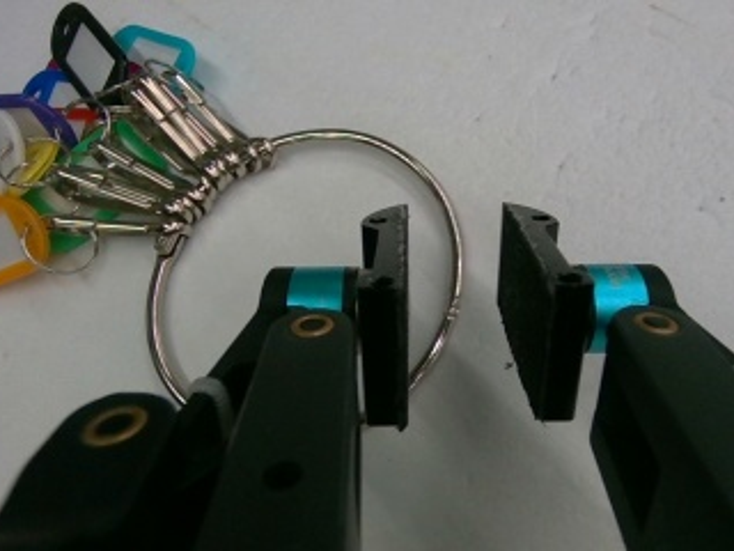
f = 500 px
Say the depth of pixel (647, 74). (in cm) Number only. 14.2
Say the depth of pixel (262, 143). (in cm) Number only. 15.1
Say the depth of pixel (496, 143). (in cm) Number only. 14.3
Say the depth of pixel (563, 127). (in cm) Number only. 14.0
